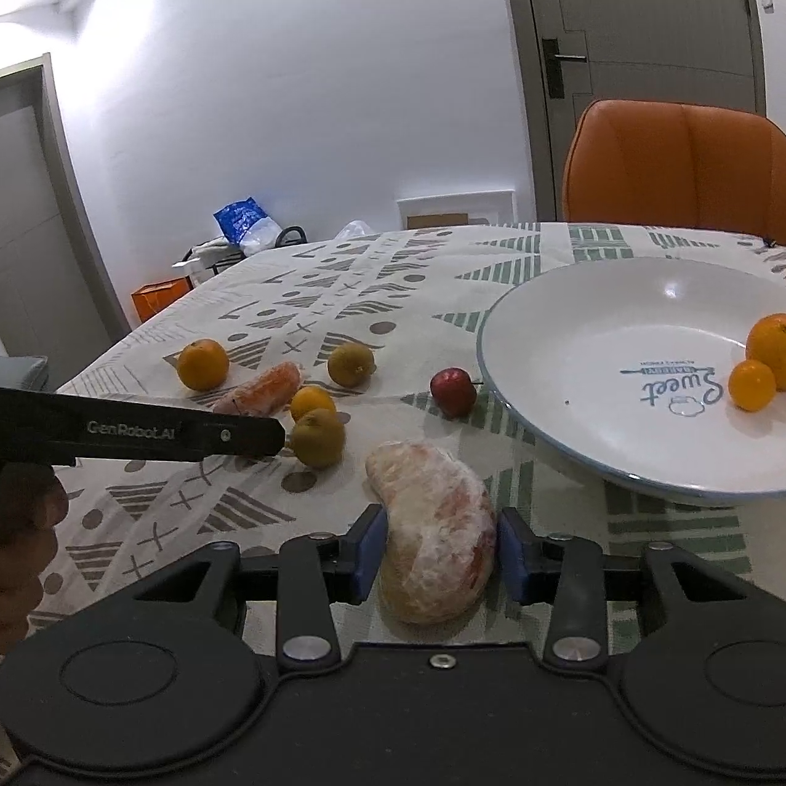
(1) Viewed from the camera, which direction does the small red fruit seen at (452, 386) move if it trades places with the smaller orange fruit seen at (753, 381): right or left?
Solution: Right.
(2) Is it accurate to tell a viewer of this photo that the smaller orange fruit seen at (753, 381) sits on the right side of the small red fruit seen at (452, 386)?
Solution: Yes.
